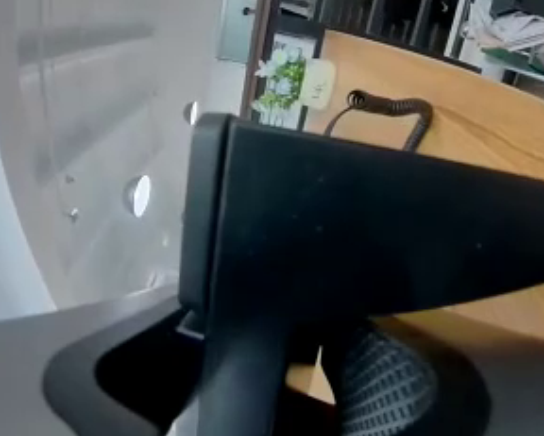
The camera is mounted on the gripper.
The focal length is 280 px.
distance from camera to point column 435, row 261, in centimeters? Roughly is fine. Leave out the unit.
8

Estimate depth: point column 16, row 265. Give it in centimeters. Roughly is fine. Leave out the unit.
161

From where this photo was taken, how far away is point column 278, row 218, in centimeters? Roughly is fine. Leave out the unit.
8

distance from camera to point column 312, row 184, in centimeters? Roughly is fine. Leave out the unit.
8

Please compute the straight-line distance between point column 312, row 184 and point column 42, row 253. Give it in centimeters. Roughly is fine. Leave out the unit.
217

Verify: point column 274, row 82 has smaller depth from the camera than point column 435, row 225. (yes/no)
no

